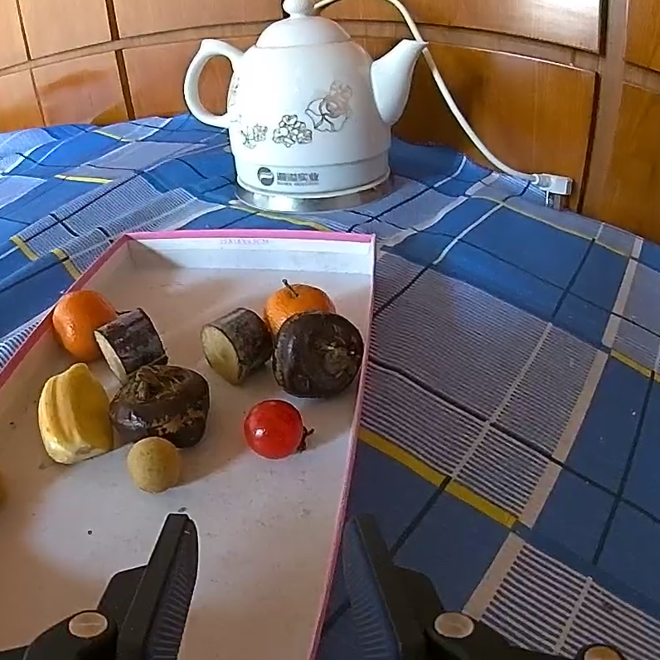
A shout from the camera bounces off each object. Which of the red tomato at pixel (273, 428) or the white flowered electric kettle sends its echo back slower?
the white flowered electric kettle

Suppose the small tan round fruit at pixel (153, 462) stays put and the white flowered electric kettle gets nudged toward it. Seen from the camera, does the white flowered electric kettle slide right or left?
left

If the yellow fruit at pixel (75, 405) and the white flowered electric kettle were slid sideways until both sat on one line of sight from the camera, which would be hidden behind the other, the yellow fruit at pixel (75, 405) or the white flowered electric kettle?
the white flowered electric kettle

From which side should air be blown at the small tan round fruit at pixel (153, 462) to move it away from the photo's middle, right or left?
right

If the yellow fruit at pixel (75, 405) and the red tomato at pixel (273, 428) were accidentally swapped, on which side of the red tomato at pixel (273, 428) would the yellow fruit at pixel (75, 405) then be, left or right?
right

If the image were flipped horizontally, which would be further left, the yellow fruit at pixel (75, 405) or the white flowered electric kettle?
the white flowered electric kettle

